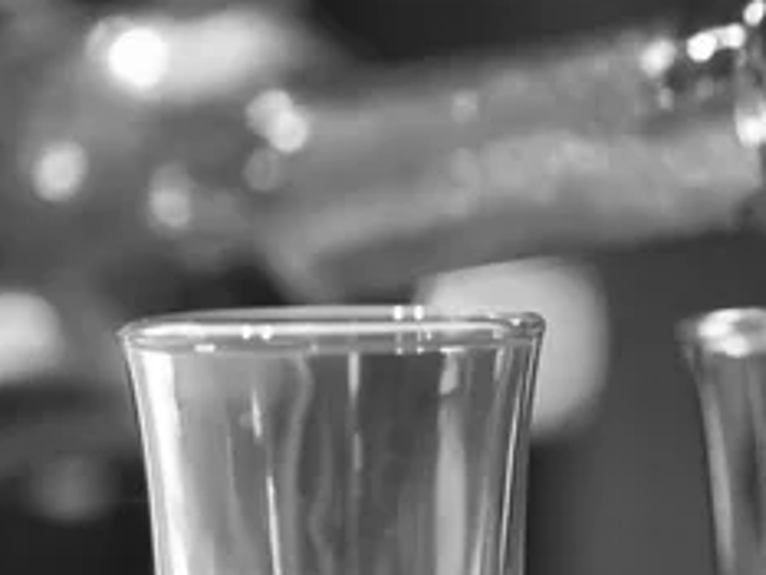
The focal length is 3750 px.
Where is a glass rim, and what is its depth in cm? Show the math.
Position in the image: (330, 330)
Edges: (119, 333), (540, 326)
Size in pixels = √((540 - 119)² + (333 - 326)²) = 421 px
Real size ≈ 4.4 cm
Distance = focal length × real size / size in pixels = 3750 × 4.4 / 421 = 39.2 cm
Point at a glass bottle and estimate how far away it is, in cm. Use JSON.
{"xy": [415, 142], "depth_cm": 51.0}
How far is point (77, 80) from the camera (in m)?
0.616
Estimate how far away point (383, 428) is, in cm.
39.2
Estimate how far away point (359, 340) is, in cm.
39.0
